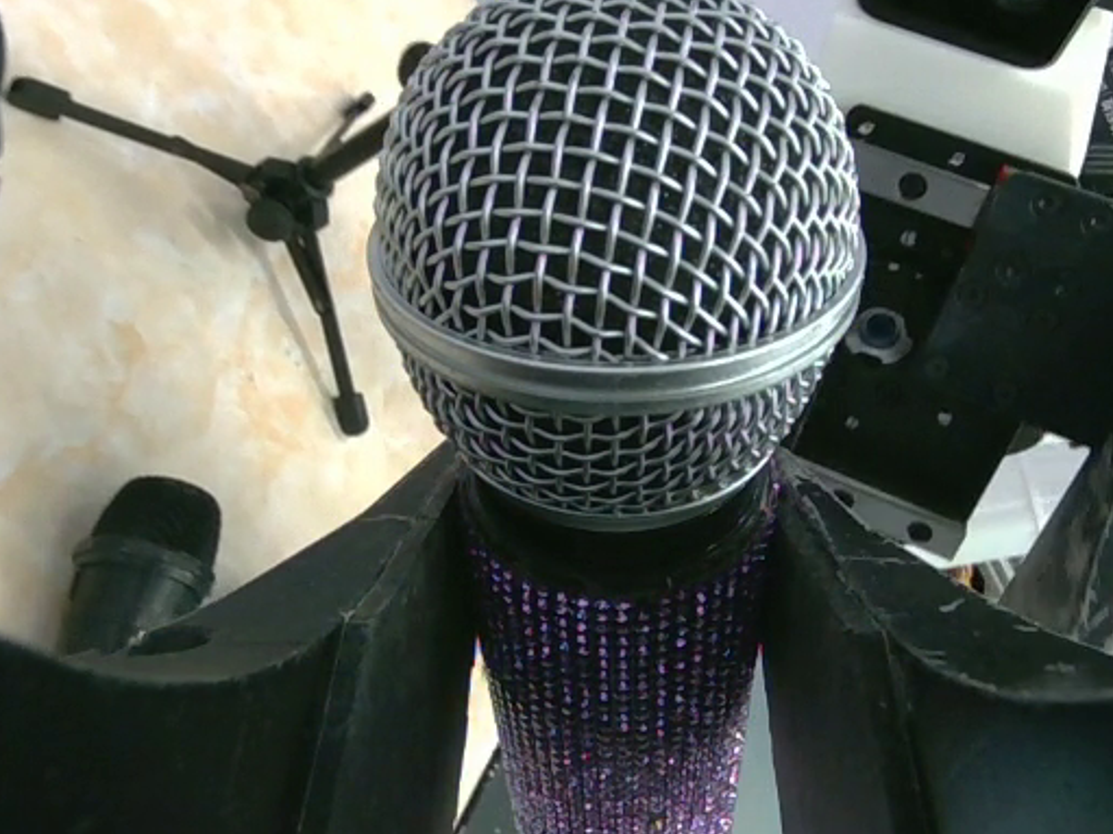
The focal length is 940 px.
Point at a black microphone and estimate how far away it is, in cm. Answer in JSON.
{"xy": [147, 554], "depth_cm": 33.3}
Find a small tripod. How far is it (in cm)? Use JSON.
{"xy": [282, 184], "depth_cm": 45.1}
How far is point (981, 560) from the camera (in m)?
0.527
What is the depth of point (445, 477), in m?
0.124
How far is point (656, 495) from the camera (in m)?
0.095
